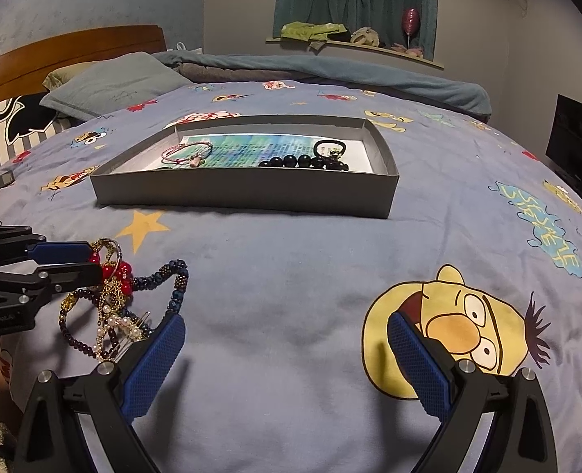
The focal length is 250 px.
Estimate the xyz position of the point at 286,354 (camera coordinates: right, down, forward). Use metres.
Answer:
(-0.002, 0.062, 0.123)

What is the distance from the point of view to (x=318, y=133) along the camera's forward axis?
325 mm

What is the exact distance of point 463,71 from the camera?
4.984 ft

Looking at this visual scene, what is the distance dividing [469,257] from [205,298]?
0.179 m

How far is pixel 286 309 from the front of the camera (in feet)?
0.444

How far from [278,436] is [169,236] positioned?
0.153m

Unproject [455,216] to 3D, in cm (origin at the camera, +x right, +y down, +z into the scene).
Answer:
(14.6, -1.9, 18.9)

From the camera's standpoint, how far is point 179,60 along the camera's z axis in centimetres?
106.7

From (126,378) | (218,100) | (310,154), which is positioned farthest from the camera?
(218,100)

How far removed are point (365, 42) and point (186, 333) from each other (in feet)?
8.387

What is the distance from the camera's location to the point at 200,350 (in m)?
0.125

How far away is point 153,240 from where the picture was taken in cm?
17.4

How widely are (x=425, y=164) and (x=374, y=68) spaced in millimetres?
1030

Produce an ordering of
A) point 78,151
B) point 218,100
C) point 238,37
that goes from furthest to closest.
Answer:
point 238,37
point 218,100
point 78,151

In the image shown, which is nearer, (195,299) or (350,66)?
(195,299)

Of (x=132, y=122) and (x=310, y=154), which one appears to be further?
(x=132, y=122)

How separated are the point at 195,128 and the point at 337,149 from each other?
0.711 ft

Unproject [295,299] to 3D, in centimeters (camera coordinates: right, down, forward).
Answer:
(0.2, 3.5, 13.8)

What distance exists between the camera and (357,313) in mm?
130

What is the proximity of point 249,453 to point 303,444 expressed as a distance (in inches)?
1.02

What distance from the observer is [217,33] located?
1.789 meters

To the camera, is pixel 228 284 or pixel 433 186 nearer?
pixel 228 284

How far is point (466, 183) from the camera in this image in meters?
0.251
